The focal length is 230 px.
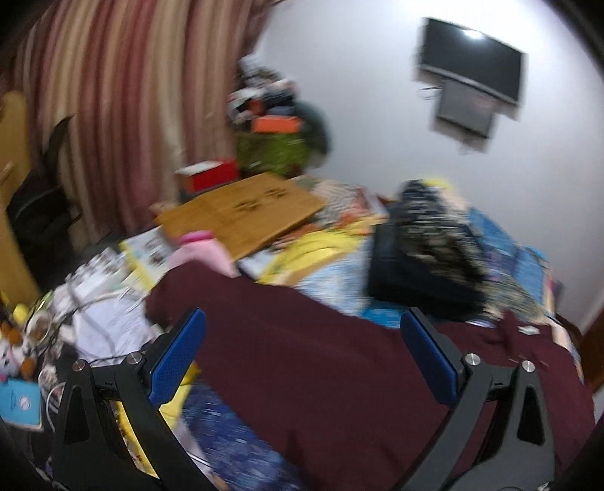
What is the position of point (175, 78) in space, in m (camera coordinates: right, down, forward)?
(-0.800, -1.040, 1.028)

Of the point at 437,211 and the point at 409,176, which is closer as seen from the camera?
the point at 437,211

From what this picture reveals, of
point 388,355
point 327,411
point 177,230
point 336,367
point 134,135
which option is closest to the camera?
point 327,411

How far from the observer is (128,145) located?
3.281 feet

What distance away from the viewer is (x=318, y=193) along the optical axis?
3.571 ft

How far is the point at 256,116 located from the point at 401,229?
53.44 inches

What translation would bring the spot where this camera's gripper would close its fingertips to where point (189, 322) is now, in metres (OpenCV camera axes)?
(-0.052, 0.002, -0.037)

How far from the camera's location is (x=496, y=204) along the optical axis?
45.54 inches

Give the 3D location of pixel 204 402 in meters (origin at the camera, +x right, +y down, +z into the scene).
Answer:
(-0.119, 0.193, 0.216)

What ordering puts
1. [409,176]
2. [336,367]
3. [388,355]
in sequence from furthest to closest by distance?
[409,176]
[388,355]
[336,367]

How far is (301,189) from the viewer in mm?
871

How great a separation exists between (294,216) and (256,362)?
1.689ft

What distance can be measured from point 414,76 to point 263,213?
1397mm

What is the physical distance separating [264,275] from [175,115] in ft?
4.367

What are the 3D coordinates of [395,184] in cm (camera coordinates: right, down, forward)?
(66.7, -42.5, 153.5)

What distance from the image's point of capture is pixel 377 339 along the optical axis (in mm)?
333

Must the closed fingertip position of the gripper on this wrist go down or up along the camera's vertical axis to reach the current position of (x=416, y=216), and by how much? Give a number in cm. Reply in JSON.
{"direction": "up", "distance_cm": 7.8}

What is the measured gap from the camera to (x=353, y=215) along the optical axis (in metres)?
0.976

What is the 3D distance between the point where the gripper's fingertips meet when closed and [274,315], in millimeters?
217

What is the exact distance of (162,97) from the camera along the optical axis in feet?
3.327

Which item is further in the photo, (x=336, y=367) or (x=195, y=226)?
(x=195, y=226)

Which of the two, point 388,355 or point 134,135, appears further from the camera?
point 134,135

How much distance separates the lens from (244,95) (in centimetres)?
148.4

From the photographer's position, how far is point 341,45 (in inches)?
48.94

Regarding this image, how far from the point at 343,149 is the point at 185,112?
1171 millimetres

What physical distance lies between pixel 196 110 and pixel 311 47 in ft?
3.375

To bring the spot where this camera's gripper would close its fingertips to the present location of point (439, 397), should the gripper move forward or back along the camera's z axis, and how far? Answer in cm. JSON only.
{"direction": "back", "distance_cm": 6.7}
